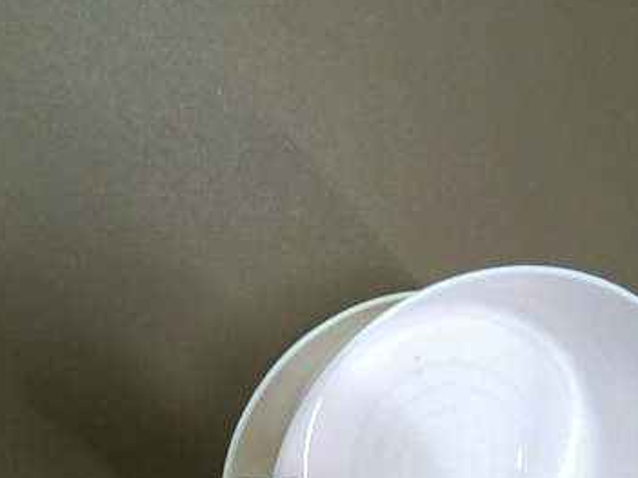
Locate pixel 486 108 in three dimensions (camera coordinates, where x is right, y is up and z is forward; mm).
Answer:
(59, 46, 249)

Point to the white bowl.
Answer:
(275, 418)

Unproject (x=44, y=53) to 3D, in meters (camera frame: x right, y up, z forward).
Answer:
(-0.084, 0.057, 0.218)

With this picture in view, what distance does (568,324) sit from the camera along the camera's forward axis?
18.7cm

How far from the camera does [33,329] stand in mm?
219

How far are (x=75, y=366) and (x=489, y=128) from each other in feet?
0.528

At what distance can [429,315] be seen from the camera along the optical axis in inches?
7.58

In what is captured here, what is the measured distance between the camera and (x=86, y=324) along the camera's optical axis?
0.222 m

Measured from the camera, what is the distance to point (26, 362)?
0.218 m

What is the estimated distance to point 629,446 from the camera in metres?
0.189

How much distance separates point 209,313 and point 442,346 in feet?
0.258

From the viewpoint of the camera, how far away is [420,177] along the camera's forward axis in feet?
0.801

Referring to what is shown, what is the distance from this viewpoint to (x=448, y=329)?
0.194 meters

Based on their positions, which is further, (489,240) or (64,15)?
(489,240)

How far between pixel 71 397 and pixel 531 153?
177 millimetres

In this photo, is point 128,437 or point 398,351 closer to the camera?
point 398,351

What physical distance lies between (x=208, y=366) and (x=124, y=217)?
55 mm

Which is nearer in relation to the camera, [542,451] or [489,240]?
[542,451]
